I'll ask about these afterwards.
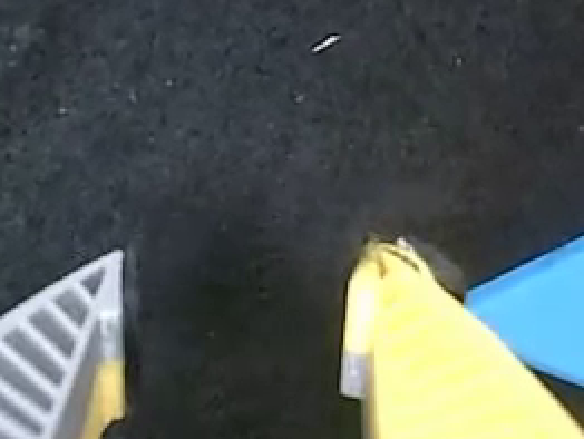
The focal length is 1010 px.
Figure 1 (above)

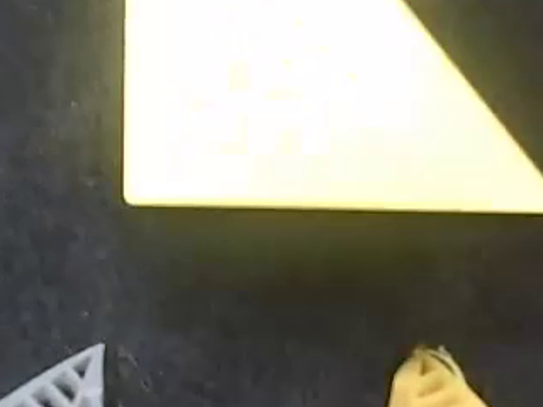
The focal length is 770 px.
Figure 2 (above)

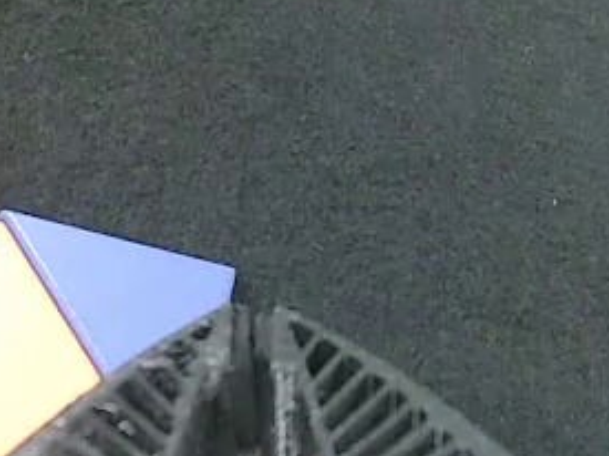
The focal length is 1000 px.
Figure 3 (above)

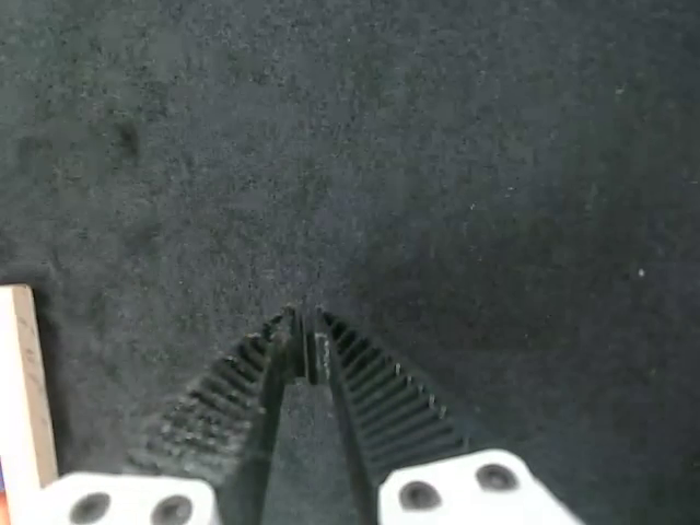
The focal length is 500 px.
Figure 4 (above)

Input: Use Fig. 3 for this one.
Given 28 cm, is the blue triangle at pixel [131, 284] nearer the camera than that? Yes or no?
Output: Yes.
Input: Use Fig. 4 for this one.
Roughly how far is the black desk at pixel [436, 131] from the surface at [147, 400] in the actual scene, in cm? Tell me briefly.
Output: 11.1 cm or so.
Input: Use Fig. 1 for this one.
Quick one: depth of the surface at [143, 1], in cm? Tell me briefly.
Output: 14.3 cm.
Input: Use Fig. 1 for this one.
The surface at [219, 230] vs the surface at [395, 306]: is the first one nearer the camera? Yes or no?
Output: No.
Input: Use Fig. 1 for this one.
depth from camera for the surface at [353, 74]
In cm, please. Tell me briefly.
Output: Approximately 15.0 cm.
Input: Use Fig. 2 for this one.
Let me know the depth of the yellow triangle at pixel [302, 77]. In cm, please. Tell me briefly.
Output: Around 12.2 cm.
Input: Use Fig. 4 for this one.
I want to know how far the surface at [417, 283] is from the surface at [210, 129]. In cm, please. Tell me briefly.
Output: roughly 7.2 cm
